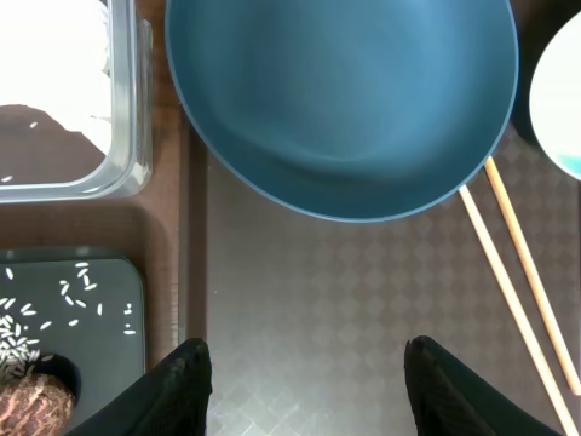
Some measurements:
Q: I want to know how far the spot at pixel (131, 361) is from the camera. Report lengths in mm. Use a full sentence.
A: The distance between the lens and the spot at pixel (131, 361) is 236 millimetres.
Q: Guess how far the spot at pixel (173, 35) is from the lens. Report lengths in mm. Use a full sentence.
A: Relative to the camera, the spot at pixel (173, 35) sits at a depth of 220 millimetres.
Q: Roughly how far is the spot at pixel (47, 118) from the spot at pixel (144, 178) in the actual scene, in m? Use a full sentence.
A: The segment joining the spot at pixel (47, 118) and the spot at pixel (144, 178) has a length of 0.07 metres.
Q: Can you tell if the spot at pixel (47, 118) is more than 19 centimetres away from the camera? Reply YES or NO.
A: YES
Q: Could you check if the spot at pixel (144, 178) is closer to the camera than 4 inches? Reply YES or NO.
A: NO
